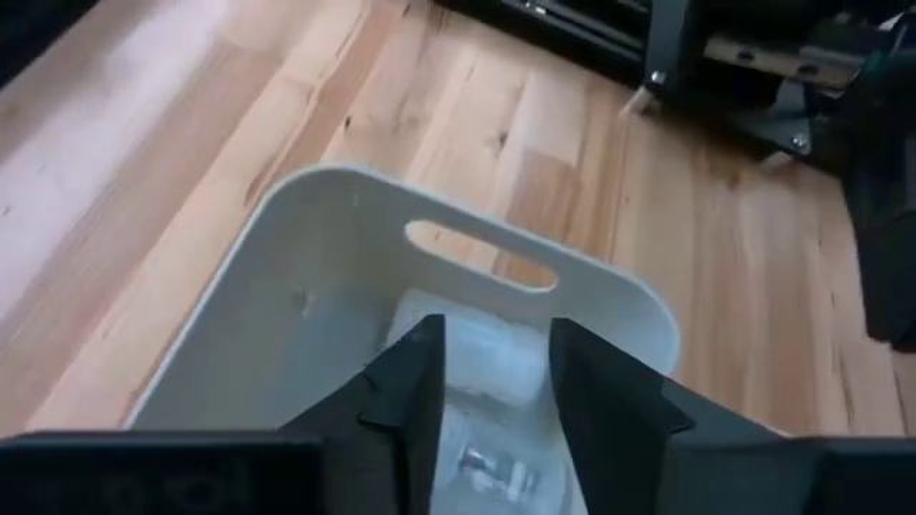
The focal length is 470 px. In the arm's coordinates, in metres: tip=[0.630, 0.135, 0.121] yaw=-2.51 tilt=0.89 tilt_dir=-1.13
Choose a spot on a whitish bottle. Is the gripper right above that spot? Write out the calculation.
Whitish bottle: pixel (480, 356)
Spot straight below the gripper: (429, 426)
Gap right in the image ≈ 0.015 m
Gap up in the image ≈ 0.022 m
Image right, in the arm's axes = (cos(yaw), sin(yaw)) = (cos(-2.51), sin(-2.51)) = (-0.807, -0.590)
Image up, in the arm's axes = (-sin(yaw), cos(yaw)) = (0.590, -0.807)
Move = gap right × image right + gap up × image up = 0.015 × (-0.807, -0.590) + 0.022 × (0.590, -0.807) = (0.001, -0.027) m
New position = tip + move = (0.630, 0.135) + (0.001, -0.027) = (0.631, 0.108) m
Length of the move = √(0.001² + (-0.027)²) = 0.027 m
Lined up (within 0.02 m)? 0.027 ≥ 0.02, so no
